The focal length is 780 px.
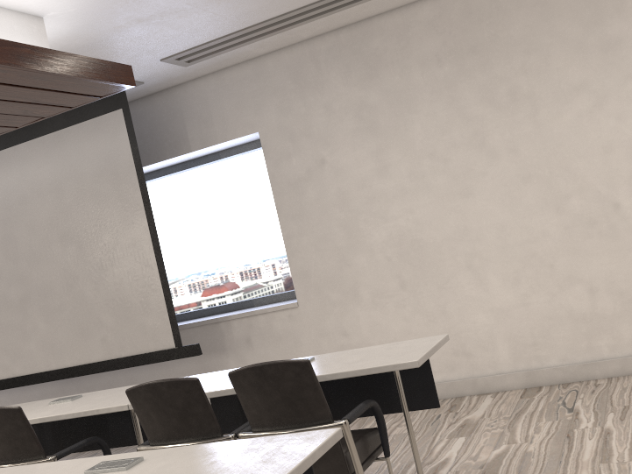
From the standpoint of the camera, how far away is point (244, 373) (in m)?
3.15

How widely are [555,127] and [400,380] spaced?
2662 millimetres

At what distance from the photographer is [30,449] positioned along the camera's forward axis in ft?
12.1

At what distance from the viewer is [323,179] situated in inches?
242

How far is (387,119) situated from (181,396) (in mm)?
3256

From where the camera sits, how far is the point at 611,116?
532cm

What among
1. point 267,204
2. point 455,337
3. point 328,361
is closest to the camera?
point 328,361

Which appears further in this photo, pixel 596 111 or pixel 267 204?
pixel 267 204

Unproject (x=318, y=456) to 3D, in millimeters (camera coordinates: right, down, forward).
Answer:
(7, 626, 2228)

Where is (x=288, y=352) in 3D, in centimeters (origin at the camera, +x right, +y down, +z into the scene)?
(-22, 95, 637)

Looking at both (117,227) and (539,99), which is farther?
(117,227)

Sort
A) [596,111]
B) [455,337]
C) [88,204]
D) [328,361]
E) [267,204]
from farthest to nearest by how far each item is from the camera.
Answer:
1. [267,204]
2. [88,204]
3. [455,337]
4. [596,111]
5. [328,361]

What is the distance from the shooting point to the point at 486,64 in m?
5.60

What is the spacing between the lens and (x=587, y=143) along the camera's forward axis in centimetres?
539

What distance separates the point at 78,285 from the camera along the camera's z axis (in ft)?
20.8

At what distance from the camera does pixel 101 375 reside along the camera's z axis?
7.11 m

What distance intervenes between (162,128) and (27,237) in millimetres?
1473

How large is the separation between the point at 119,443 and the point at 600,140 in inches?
146

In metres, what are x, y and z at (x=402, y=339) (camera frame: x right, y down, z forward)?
(0.66, 0.78, 6.00)

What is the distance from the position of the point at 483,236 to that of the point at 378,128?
1.13 m

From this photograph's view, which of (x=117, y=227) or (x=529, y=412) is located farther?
(x=117, y=227)

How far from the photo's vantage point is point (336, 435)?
7.77 ft

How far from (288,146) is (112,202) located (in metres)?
1.48
